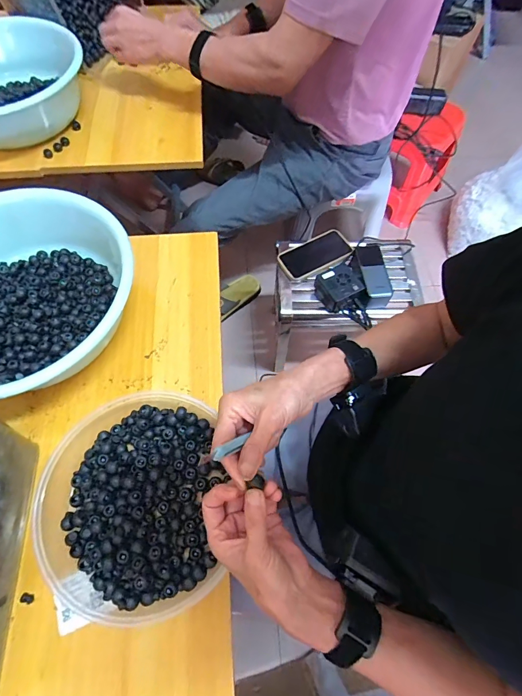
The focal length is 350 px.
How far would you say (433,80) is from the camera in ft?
4.554

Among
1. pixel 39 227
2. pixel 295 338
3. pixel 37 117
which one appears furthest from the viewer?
pixel 295 338

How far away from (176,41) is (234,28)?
9.18 inches

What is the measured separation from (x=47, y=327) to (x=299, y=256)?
1.746 feet

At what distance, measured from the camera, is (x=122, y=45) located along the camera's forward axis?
0.659m

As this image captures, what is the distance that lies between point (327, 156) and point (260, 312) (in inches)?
18.69

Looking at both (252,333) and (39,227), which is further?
(252,333)

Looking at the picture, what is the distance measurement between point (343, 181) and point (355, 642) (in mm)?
860

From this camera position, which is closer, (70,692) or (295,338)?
(70,692)

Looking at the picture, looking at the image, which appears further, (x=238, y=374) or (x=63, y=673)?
(x=238, y=374)

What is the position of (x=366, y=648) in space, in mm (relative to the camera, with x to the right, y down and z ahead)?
(85, 243, 285)

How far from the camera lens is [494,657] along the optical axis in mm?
274

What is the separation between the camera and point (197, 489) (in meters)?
0.411

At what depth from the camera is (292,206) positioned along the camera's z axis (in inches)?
33.90

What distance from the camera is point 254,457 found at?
301 millimetres

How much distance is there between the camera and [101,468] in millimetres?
405

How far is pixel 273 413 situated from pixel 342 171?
72.1cm

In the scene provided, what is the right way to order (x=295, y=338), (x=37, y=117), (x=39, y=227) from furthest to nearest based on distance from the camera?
(x=295, y=338) → (x=37, y=117) → (x=39, y=227)

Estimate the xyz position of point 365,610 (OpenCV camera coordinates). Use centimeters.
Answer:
(9.1, 22.9, 30.6)

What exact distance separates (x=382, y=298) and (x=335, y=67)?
43.8cm

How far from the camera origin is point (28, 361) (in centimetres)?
46.5

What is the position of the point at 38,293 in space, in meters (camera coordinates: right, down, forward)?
(-0.324, -0.079, 0.510)

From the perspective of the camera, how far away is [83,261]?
1.770 feet
